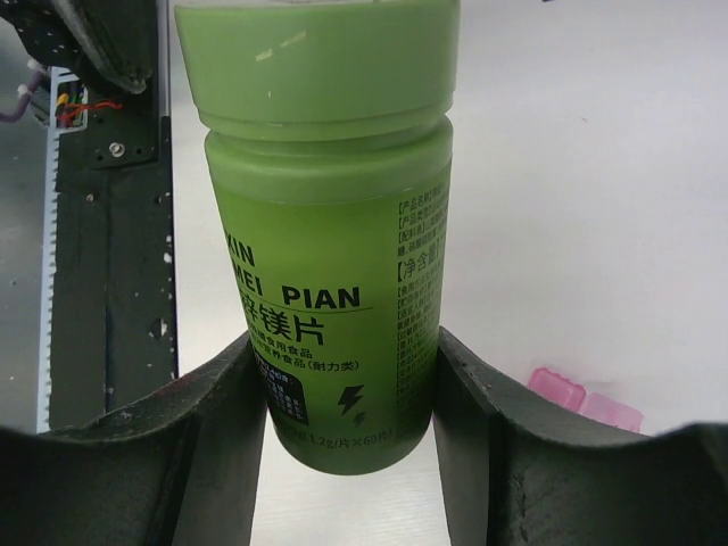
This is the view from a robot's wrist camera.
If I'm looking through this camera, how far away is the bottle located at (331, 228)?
about 8 cm
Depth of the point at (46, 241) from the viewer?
about 43 cm
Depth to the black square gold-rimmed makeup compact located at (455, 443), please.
not in the image
